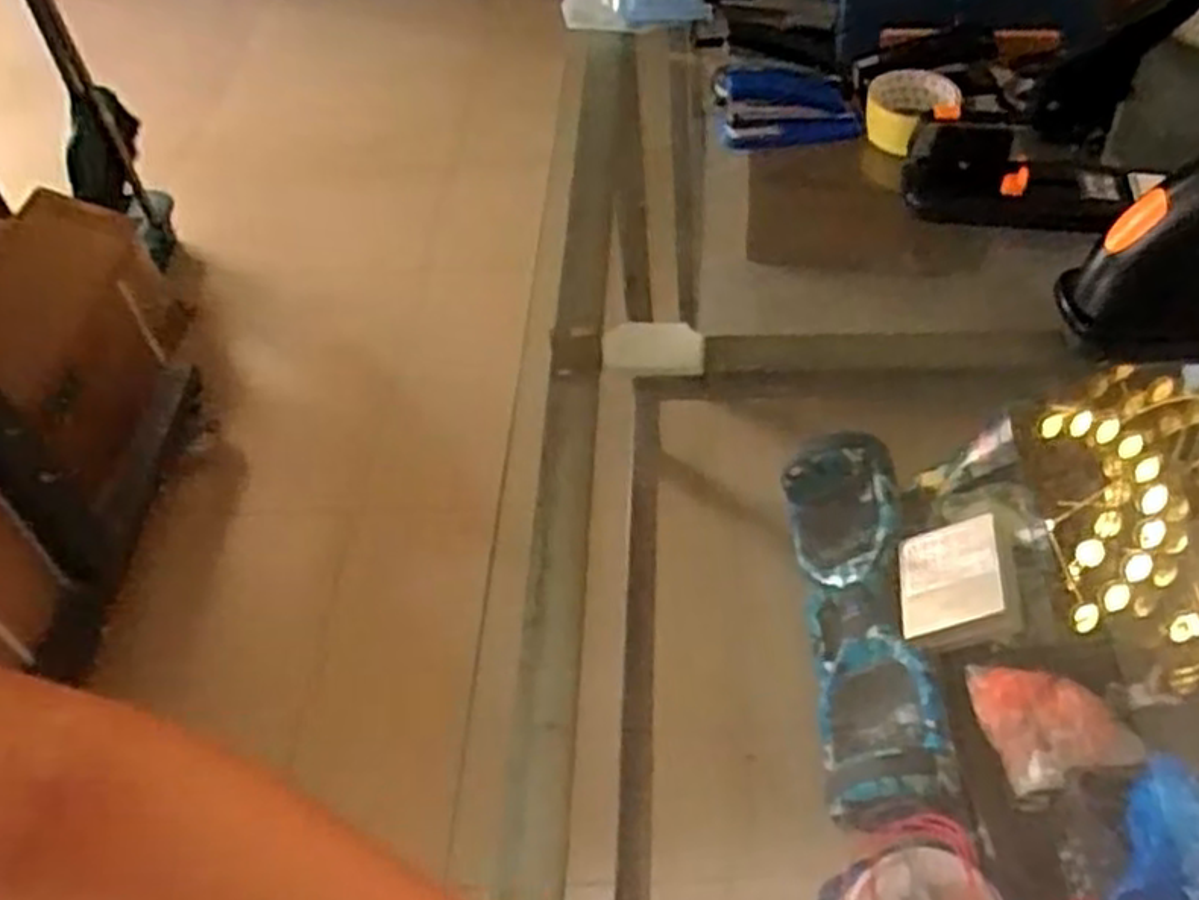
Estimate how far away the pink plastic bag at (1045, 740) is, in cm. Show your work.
Edge pixels: (984, 736), (1138, 736)
True span ≈ 20.5 cm
Span in the image = 1138 − 984 = 154 px
Focal length ≈ 1060 px
Depth = focal length × true span / span in the image = 1060 × 20.5 / 154 = 141.1 cm
